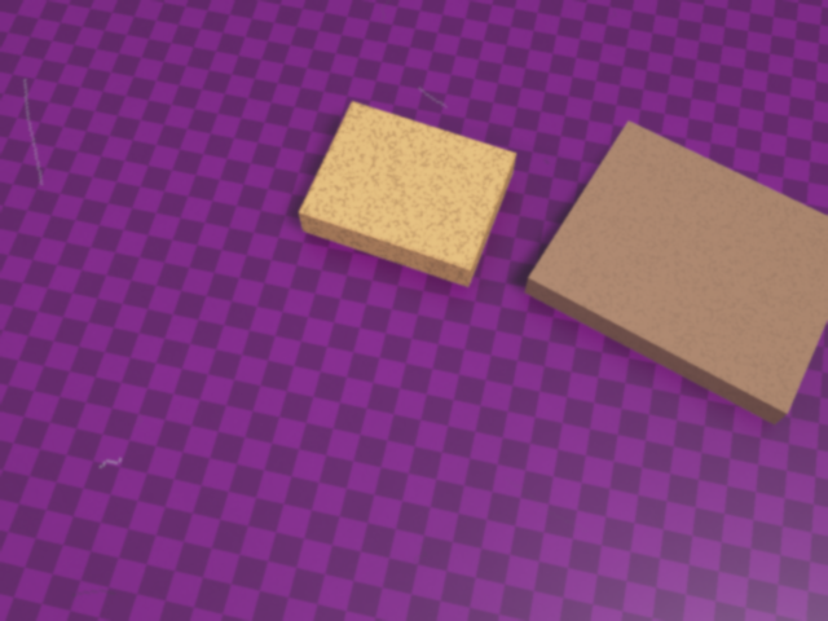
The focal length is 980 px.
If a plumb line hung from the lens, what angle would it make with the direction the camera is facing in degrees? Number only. 23
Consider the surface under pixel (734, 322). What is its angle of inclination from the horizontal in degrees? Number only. 8
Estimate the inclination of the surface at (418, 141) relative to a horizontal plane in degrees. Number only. 0
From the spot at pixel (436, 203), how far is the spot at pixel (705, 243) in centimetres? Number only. 9.2
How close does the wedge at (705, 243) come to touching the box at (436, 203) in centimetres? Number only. 1.8
